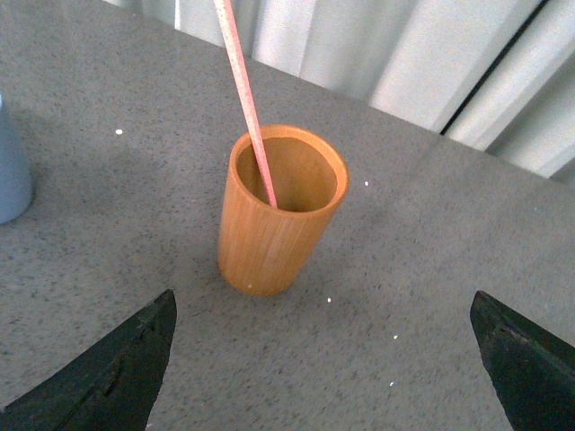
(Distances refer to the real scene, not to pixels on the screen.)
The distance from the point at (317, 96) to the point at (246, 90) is 32.2 cm.
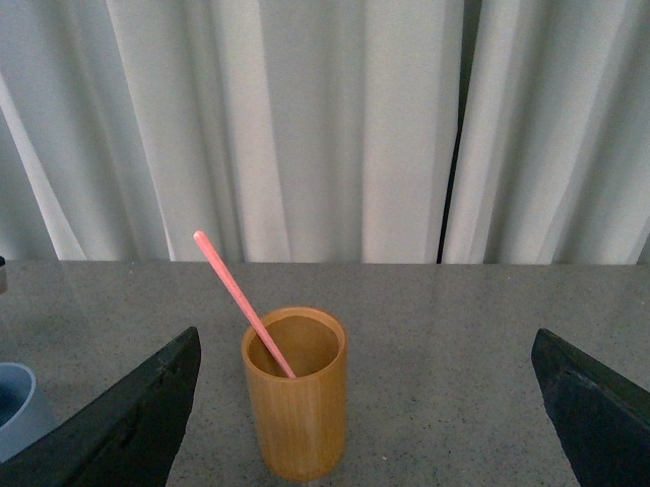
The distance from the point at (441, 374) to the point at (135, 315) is 39.8 cm.
